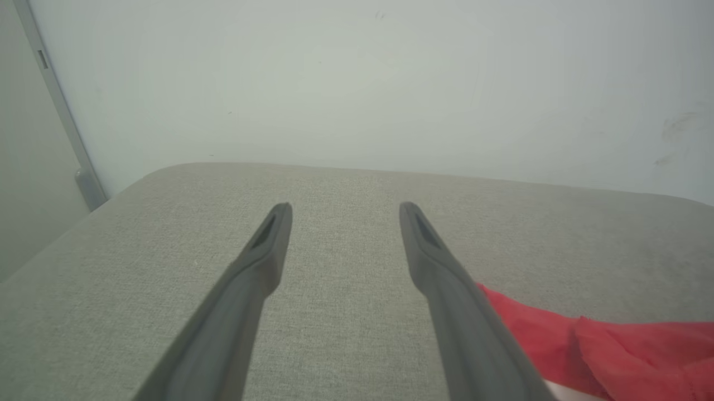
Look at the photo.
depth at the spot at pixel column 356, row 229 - 33 cm
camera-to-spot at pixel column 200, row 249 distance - 29 cm
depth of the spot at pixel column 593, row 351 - 20 cm
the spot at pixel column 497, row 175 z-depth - 68 cm
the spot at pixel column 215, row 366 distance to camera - 5 cm
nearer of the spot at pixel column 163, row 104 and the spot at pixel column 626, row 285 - the spot at pixel column 626, row 285
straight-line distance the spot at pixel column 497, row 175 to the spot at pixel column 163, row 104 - 82 cm
